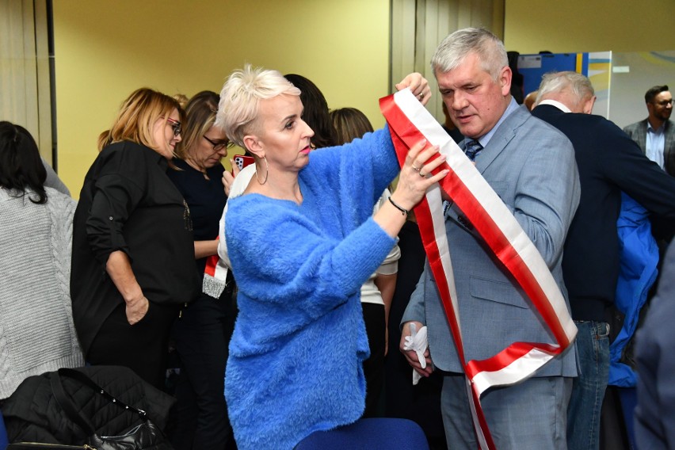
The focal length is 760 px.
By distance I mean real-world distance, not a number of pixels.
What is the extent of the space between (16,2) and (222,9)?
1.70 m

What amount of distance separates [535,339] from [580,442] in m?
0.86

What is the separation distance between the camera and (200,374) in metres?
3.33

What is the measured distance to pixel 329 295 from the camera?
5.70ft

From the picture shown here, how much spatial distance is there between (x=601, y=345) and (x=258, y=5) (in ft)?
13.9

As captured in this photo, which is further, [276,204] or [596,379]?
[596,379]

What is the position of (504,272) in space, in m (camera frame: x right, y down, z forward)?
(0.45, 0.13, 2.06)

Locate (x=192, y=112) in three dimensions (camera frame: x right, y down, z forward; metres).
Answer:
(-0.68, -0.53, 3.55)

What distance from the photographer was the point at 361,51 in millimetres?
6375

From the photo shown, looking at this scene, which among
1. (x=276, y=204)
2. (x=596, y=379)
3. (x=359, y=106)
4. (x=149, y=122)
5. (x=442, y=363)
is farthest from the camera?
(x=359, y=106)

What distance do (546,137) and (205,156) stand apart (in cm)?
187

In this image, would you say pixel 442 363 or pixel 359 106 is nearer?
pixel 442 363

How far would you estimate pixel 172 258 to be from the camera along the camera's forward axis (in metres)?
3.08

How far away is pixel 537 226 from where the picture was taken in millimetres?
1931

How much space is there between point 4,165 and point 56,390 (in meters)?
1.12

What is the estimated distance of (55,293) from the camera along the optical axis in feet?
10.2

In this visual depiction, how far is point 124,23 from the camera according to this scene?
17.2 feet

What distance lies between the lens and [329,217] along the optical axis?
2006mm

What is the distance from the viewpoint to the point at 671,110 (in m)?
5.97

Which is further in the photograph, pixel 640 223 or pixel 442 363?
pixel 640 223

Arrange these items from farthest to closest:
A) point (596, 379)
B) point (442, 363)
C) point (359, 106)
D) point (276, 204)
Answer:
point (359, 106) → point (596, 379) → point (442, 363) → point (276, 204)

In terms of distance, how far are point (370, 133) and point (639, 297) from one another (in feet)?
4.86

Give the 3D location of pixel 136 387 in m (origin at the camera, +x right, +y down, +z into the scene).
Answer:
(-0.70, 0.56, 2.63)
